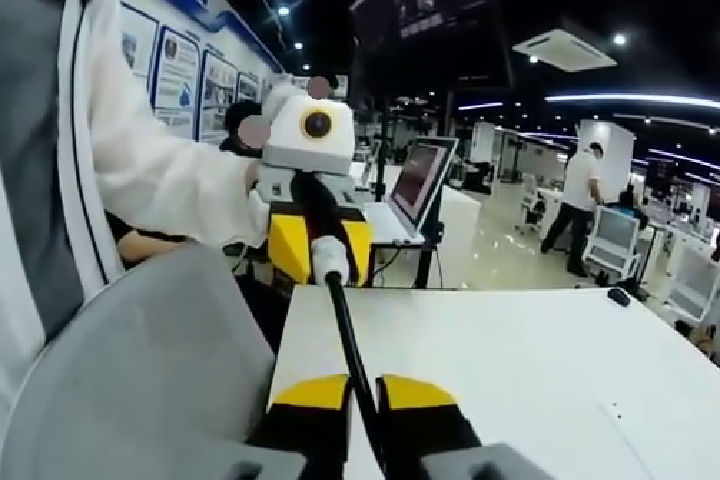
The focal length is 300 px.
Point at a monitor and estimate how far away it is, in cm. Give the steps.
Position in the image: (421, 179)
Edges: (404, 215), (440, 137)
Apparent size = √((440 − 404)² + (215 − 137)²) = 86 px
Physical size ≈ 22.5 cm
Depth = focal length × physical size / apparent size = 300 × 22.5 / 86 = 78.5 cm
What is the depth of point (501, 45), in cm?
42.1
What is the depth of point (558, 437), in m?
0.327
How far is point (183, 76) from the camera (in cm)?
176.3
